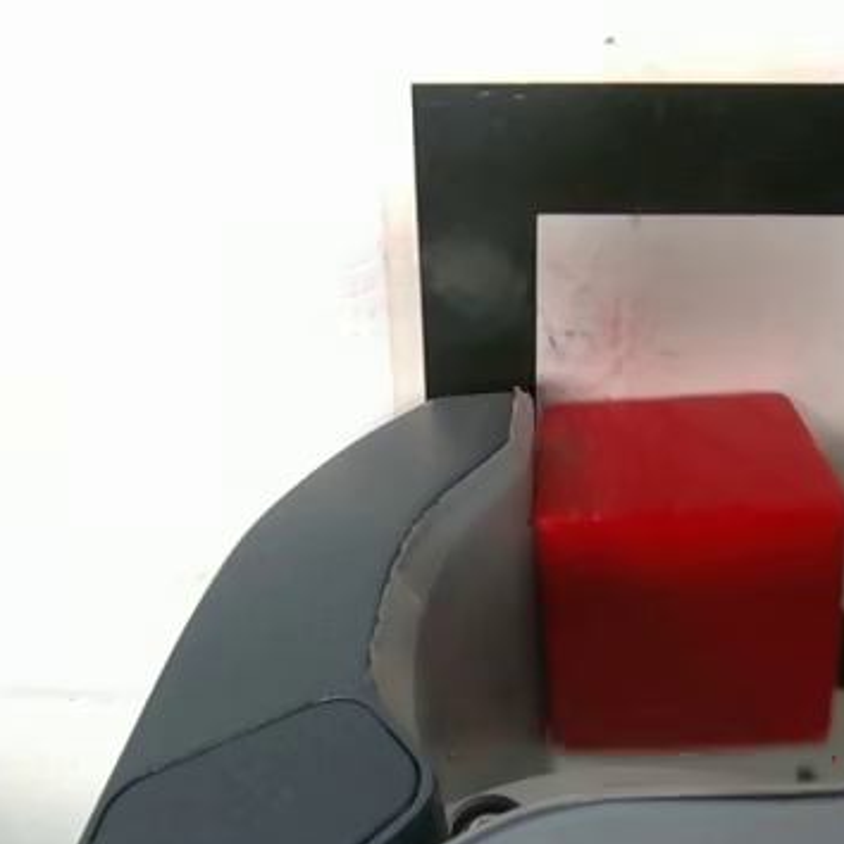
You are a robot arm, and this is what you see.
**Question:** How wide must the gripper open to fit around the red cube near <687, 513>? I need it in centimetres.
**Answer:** Around 3.8 cm.

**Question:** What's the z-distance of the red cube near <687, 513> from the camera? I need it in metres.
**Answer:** Around 0.115 m.

